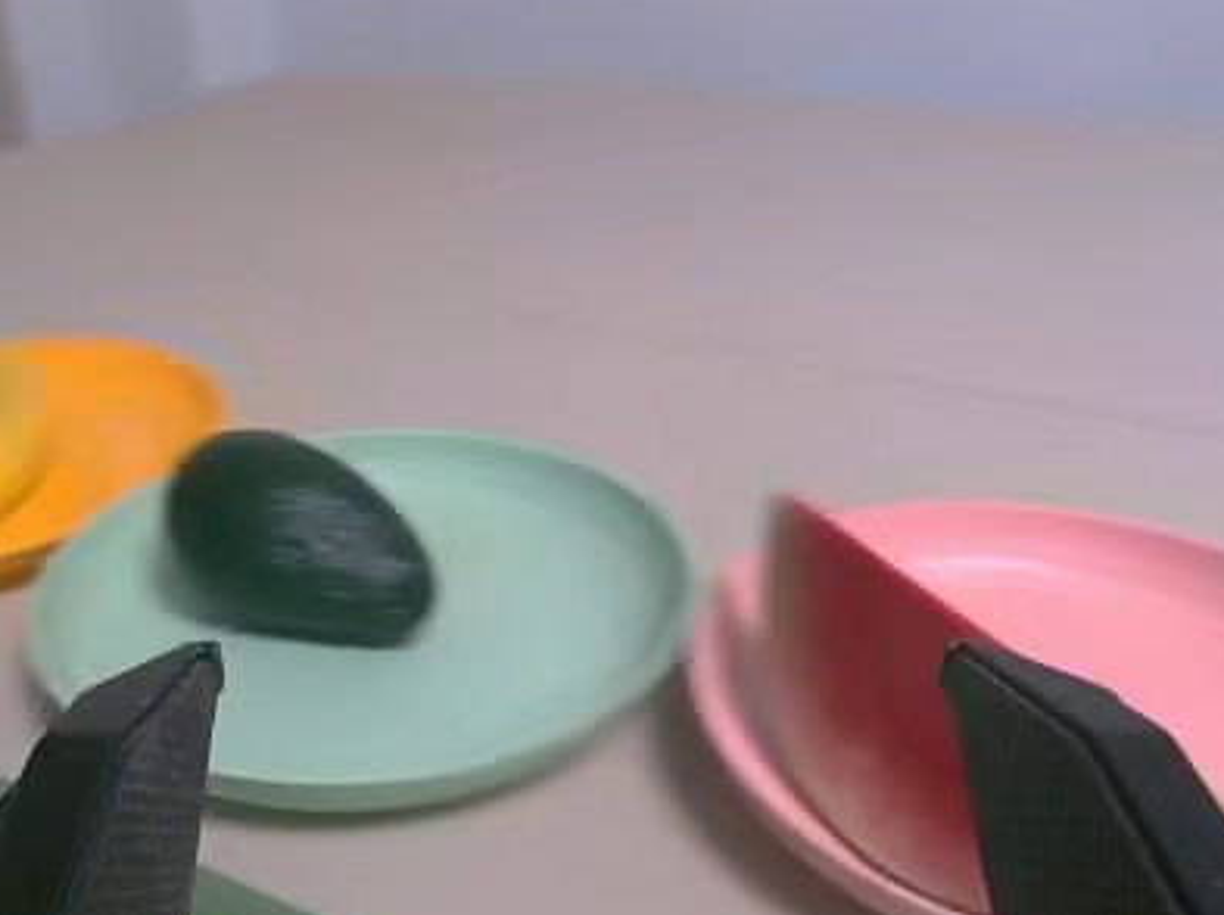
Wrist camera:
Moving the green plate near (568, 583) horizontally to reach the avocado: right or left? Left.
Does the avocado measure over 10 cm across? No.
